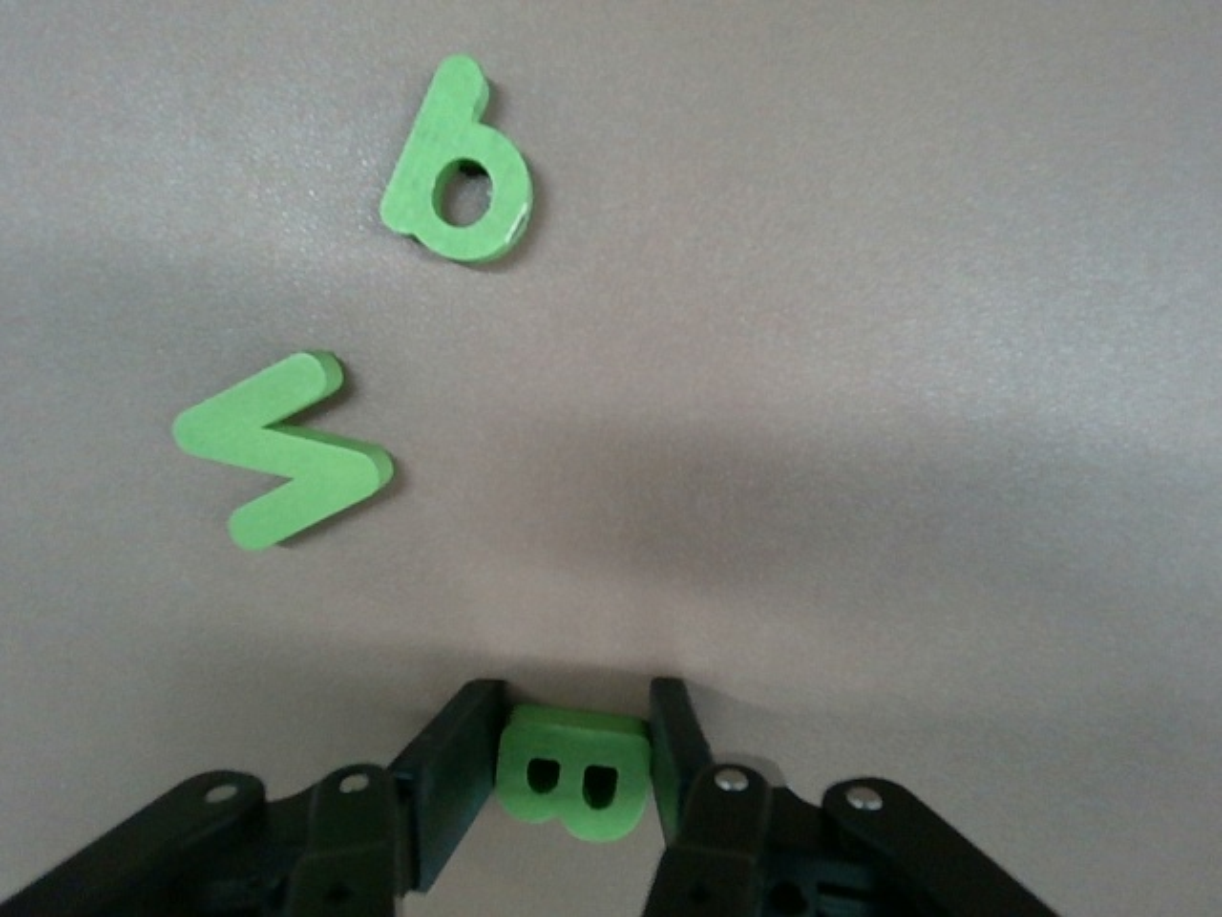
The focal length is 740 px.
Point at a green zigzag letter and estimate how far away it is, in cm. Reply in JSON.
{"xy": [239, 428], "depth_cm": 13.8}
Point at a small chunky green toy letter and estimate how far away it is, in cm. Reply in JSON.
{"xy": [447, 142], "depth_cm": 13.0}
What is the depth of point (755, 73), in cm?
13.6
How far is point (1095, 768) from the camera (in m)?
0.158
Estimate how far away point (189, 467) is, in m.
0.148
